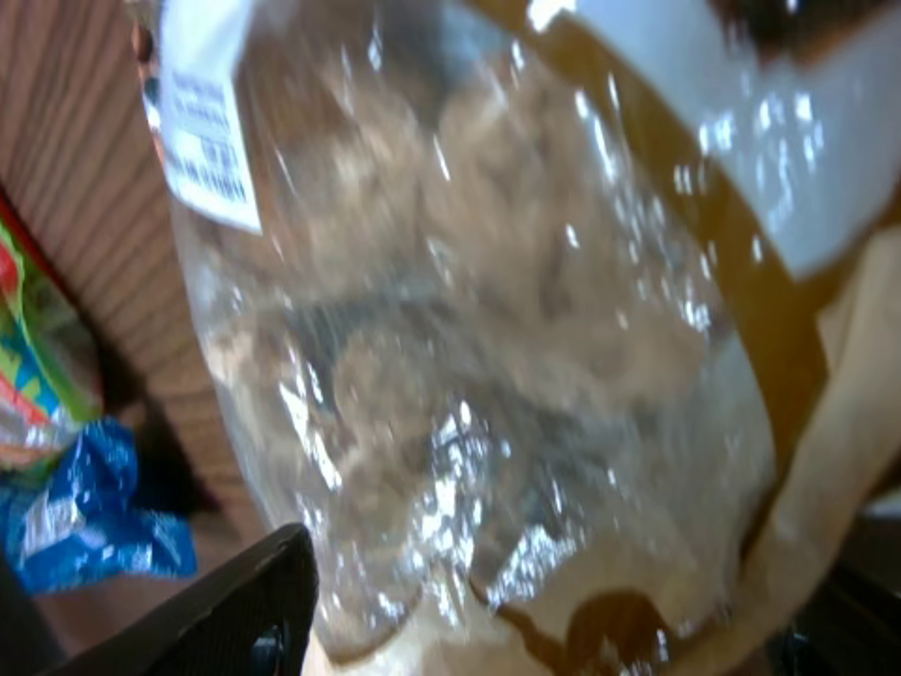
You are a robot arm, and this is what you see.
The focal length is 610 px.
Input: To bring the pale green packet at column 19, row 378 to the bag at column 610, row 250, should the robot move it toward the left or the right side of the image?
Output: right
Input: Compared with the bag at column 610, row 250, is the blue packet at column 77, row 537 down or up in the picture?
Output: down
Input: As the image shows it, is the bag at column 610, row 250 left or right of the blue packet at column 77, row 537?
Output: right
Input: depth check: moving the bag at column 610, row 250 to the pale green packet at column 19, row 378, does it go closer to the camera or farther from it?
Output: farther
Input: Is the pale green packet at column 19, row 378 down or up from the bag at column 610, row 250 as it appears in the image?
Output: down
